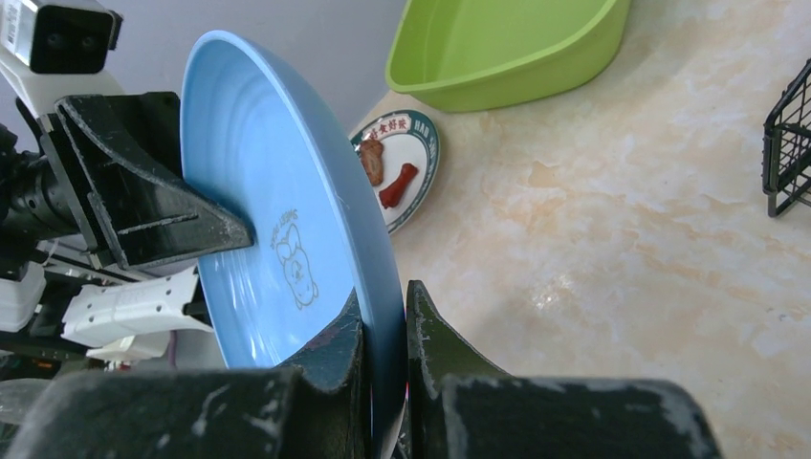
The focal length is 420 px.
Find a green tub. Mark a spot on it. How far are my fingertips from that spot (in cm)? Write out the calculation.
Where the fingertips would meet: pixel (394, 289), depth ≈ 14.9 cm
Green tub: pixel (485, 54), depth ≈ 53.0 cm
Ahead = object depth − fingertip depth = 53.0 − 14.9 = 38.1 cm
Right of the fingertips ≈ 10.6 cm
Down from the fingertips ≈ -24.8 cm
Total distance = √(ahead² + right² + down²) = √(38.1² + 10.6² + (-24.8)²) = 46.7 cm
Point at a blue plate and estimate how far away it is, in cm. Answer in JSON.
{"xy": [272, 163], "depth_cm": 18.8}
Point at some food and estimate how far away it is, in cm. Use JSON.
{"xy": [392, 193], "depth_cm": 50.3}
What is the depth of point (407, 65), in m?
0.534
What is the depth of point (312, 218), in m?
0.173
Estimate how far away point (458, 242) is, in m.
0.439
